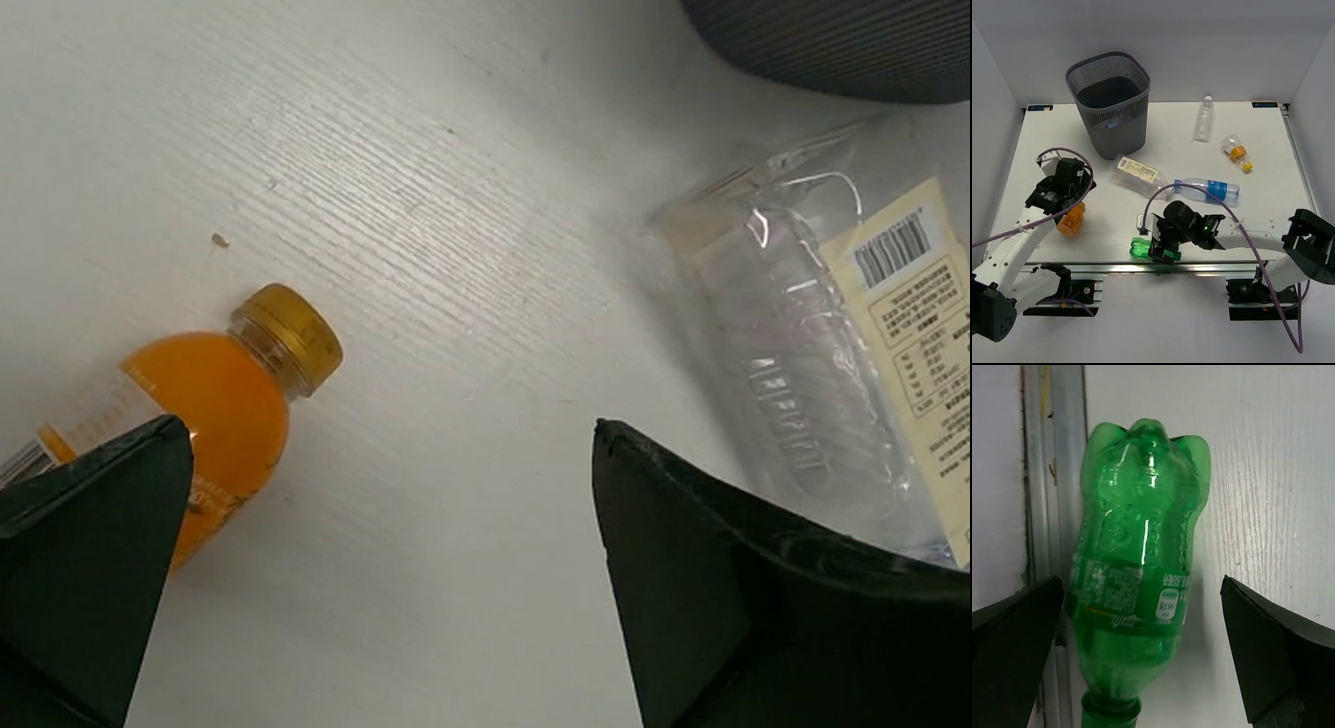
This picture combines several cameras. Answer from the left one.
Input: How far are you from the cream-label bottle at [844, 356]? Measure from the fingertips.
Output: About 188 millimeters.
